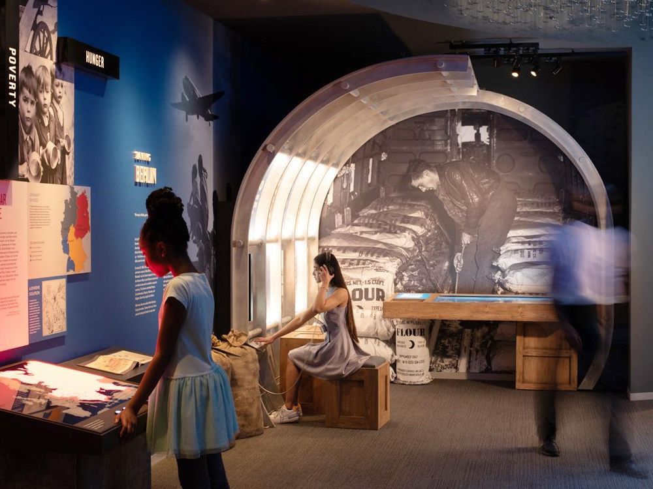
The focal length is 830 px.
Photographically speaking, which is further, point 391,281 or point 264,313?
point 391,281

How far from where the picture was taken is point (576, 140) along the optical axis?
9.48 m

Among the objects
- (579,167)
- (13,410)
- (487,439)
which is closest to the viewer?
(13,410)

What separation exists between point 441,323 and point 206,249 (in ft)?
11.3

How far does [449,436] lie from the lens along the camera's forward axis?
6.96 m

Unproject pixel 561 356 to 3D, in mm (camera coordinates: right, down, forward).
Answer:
(2562, 1219, 8992)

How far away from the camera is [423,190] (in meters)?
9.75

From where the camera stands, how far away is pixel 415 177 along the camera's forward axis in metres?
9.76

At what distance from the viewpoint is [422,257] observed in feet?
32.1

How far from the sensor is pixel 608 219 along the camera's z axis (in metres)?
8.91

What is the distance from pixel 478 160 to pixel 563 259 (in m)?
3.74

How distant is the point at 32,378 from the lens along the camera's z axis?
4223mm

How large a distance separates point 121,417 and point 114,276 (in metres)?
2.18

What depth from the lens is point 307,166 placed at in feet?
29.2

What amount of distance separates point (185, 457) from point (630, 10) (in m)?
4.54

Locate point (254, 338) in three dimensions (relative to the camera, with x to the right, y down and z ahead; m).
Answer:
(-0.64, 0.84, 7.34)

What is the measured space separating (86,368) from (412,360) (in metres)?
5.09

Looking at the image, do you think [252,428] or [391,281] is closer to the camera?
[252,428]

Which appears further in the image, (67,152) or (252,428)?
(252,428)

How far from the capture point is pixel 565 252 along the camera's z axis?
6039 mm

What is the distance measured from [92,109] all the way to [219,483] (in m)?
2.74

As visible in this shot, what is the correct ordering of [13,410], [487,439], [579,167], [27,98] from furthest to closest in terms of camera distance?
[579,167], [487,439], [27,98], [13,410]

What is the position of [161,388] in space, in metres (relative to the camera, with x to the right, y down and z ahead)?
(-0.71, 0.62, 3.56)
